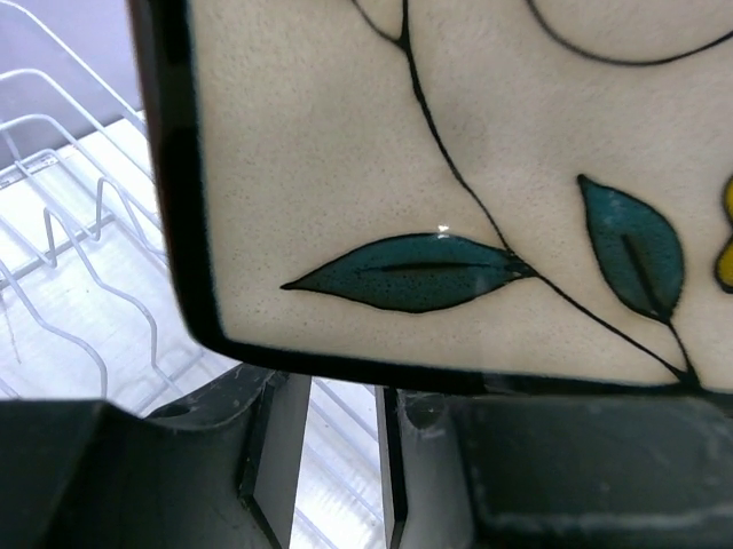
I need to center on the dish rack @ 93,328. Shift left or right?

left

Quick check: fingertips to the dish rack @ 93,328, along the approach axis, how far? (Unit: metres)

0.065 metres

